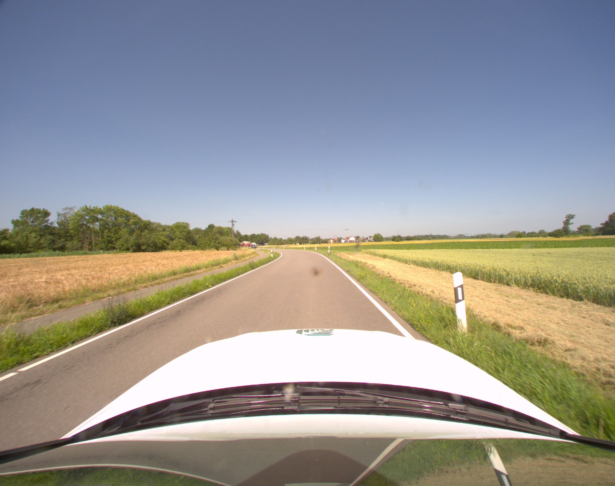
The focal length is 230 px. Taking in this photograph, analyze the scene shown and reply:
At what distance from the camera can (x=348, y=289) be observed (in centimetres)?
725

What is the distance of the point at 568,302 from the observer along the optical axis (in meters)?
7.01

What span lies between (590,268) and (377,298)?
11.9 m

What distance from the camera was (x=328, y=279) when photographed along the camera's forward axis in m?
9.45

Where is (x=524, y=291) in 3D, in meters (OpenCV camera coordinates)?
(8.09, 1.88, 8.75)

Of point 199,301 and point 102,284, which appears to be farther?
point 102,284

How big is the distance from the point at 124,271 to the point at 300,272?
11.4 metres

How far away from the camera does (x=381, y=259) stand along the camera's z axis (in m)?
27.0

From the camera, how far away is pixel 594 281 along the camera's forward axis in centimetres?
752

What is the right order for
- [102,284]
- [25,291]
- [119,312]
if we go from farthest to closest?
1. [102,284]
2. [25,291]
3. [119,312]

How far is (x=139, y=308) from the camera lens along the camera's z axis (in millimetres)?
5762

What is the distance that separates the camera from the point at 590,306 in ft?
21.8

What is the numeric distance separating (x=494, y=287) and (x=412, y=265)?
8740mm

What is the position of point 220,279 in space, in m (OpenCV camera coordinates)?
(-4.26, 1.74, 10.68)

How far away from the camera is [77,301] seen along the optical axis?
8039mm

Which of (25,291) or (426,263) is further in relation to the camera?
(426,263)

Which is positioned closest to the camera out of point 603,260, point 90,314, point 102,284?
point 90,314

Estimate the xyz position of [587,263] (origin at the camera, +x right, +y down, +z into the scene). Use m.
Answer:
(16.46, 1.30, 13.74)

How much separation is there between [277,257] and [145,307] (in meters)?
23.3

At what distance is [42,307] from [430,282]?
48.6ft

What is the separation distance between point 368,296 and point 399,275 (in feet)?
25.4

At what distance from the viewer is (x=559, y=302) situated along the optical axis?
7013 millimetres

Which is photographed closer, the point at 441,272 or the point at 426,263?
the point at 441,272
